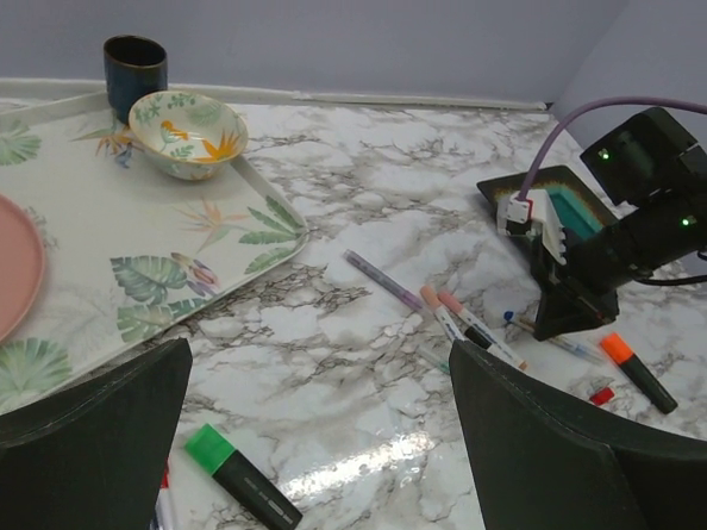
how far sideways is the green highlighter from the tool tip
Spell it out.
left by six centimetres
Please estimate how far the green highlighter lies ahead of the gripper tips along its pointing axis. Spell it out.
three centimetres
